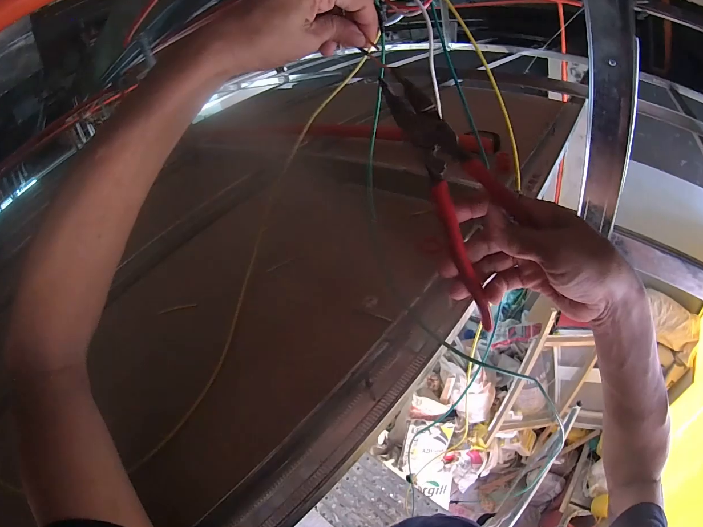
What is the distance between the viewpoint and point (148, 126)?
0.17 m

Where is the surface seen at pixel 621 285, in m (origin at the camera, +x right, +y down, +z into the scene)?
(0.190, 0.012, 0.192)

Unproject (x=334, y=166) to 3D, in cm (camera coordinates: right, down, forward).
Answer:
(-2.3, -13.7, 48.3)

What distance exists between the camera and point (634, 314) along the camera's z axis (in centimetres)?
20.1

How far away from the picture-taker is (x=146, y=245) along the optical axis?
19.72 inches

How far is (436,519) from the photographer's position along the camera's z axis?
16.78 inches

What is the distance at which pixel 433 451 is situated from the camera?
2.56 m

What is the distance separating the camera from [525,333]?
9.111 feet

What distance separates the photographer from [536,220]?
0.739ft

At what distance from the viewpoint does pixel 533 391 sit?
2.40 metres

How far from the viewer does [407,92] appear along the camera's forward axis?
24.0cm

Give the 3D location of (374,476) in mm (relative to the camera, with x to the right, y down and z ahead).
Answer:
(119, 1018, 1457)
